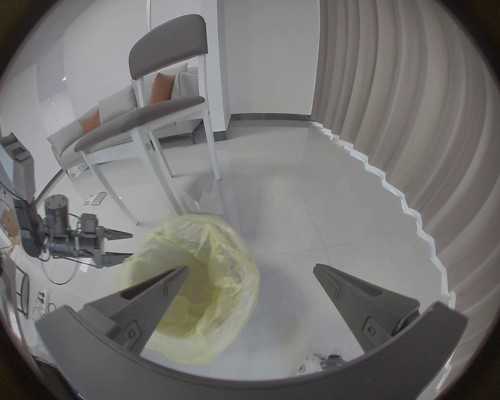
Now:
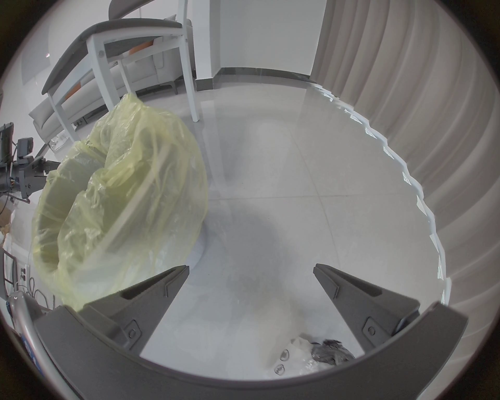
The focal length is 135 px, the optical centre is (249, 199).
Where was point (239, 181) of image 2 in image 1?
[261, 241]
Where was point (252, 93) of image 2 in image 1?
[261, 143]
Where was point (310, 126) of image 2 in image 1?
[314, 177]
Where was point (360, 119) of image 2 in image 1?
[359, 156]
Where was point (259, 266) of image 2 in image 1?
[281, 307]
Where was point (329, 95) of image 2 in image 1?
[329, 134]
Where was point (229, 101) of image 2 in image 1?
[242, 155]
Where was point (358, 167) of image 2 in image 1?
[359, 212]
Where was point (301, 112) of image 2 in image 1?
[306, 161]
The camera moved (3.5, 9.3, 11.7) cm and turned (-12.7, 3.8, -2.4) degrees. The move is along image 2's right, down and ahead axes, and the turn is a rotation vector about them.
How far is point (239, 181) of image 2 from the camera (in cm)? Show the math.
Match in image 1: (261, 241)
Lens distortion: small
With the camera's turn undone = (261, 241) rotated by (12.7, -3.8, 2.4) degrees = (251, 210)
Shift in y = 210 - 181 = 29 px
Pixels from centre = 210 - 199 = 11 px
Depth = (focal length * move down - pixels from centre * move ahead) / shift = (135 * 9.3 - 11 * 11.7) / 29 = (1255.5 - 128.7) / 29 = 1126.8 / 29 = 38.9 cm
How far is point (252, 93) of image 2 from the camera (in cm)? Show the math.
Match in image 1: (261, 143)
Lens distortion: too large to triangulate
Depth by eye ~ 84.9 cm
